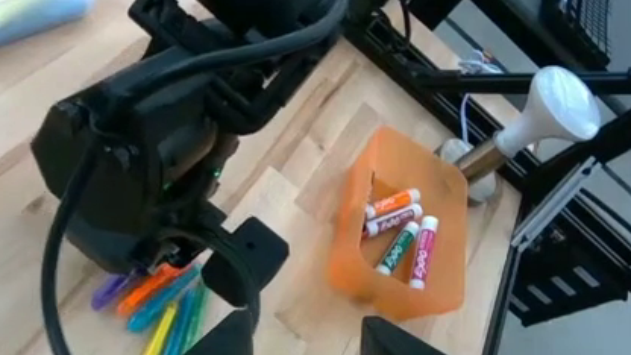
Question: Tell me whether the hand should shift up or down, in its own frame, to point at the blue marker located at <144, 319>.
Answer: down

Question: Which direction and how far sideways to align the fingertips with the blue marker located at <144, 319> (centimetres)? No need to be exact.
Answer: left: 11 cm

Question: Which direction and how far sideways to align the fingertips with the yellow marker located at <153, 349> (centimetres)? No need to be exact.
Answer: left: 10 cm

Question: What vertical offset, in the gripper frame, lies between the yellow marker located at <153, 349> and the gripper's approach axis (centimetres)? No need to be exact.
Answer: down: 15 cm

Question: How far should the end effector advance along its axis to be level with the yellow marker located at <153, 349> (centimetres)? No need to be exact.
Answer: approximately 24 cm

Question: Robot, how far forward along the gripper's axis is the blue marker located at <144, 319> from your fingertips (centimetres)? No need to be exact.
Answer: approximately 25 cm

